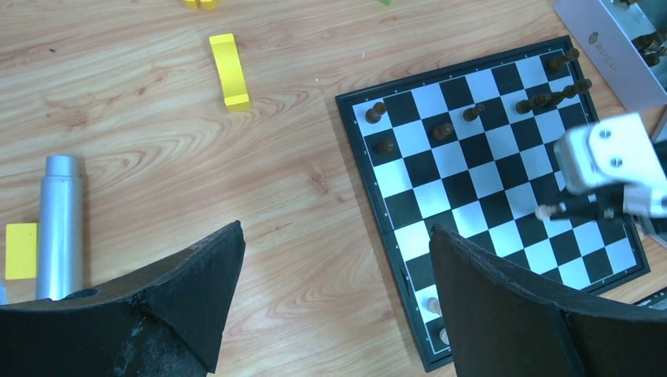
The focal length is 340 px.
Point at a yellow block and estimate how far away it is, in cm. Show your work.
Position in the image: (223, 43)
Edges: (220, 35), (240, 111)
Size in pixels = √((240 - 220)² + (111 - 35)²) = 79 px
Actual size ≈ 8.0 cm
Depth = focal length × actual size / size in pixels = 340 × 8.0 / 79 = 34.4 cm
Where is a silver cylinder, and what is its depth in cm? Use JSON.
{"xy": [61, 198], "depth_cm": 31.1}
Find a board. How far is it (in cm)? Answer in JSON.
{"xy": [469, 182], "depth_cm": 38.8}
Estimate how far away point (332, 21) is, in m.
0.40
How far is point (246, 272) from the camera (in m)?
0.36
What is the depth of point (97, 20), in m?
0.35
